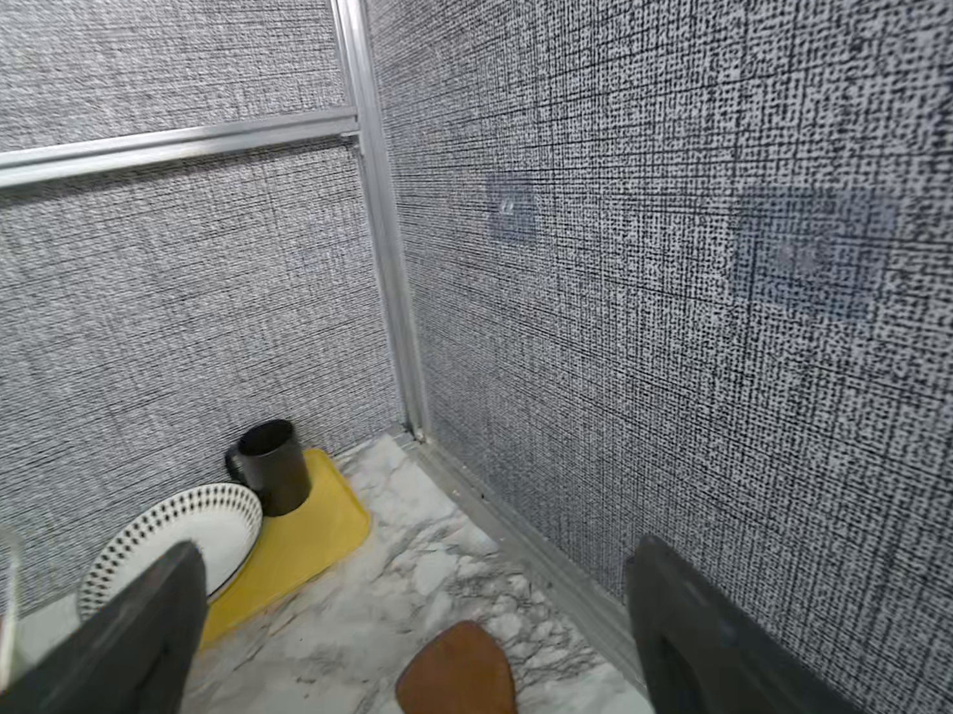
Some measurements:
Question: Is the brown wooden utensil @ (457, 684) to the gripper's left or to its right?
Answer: right

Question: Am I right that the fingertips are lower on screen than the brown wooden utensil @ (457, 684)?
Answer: no

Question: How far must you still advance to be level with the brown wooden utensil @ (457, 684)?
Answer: 146 millimeters

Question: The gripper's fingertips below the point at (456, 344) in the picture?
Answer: yes

